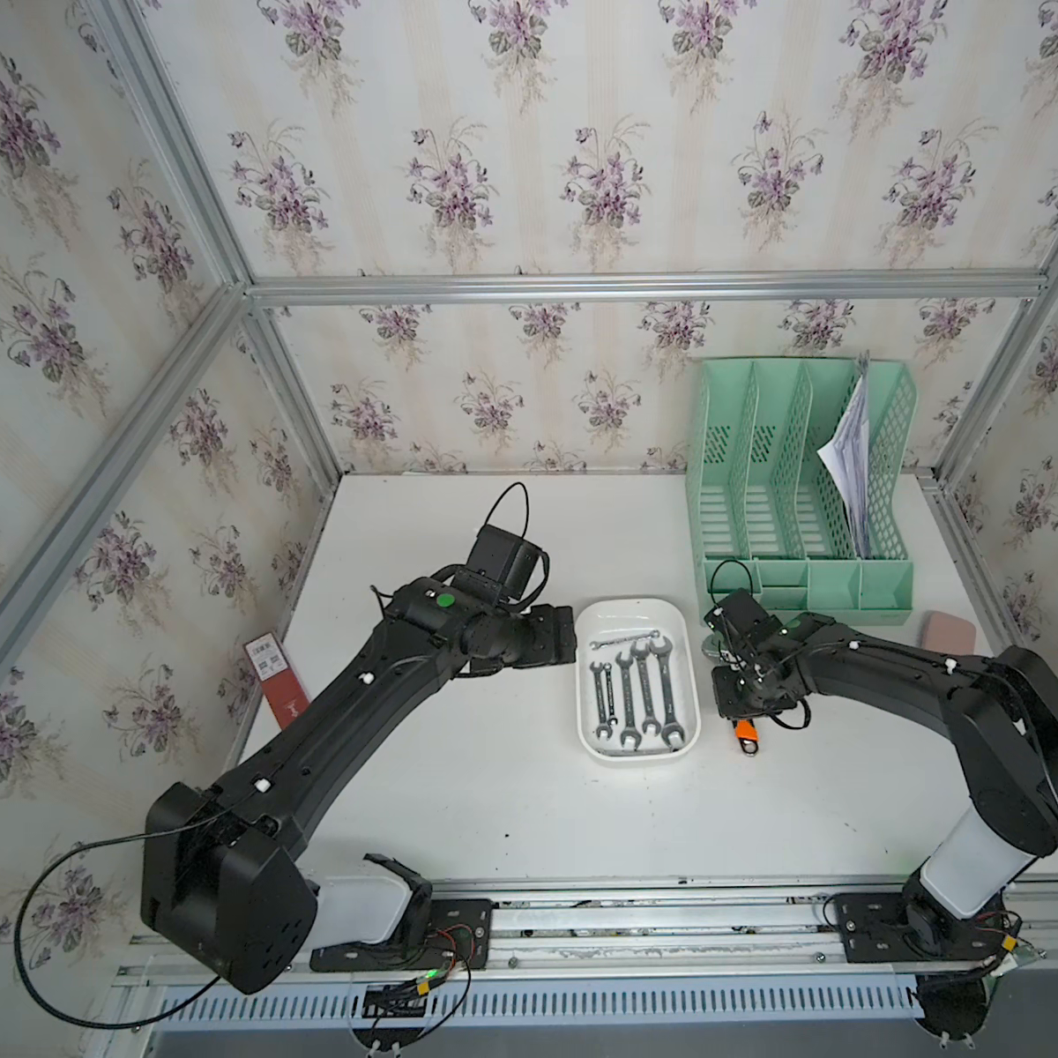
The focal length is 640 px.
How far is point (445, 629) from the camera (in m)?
0.53
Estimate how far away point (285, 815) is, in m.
0.41
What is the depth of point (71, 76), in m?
0.67
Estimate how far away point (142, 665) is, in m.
0.79
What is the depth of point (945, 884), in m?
0.62
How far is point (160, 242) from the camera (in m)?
0.81
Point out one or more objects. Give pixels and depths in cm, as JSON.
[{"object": "white papers in organizer", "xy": [846, 447], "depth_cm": 88.5}]
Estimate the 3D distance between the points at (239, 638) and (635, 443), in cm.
73.6
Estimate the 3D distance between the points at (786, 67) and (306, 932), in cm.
101.1
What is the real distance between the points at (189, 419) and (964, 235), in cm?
112.6
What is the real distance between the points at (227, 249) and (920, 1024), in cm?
128.7
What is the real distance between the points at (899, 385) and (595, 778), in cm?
76.4
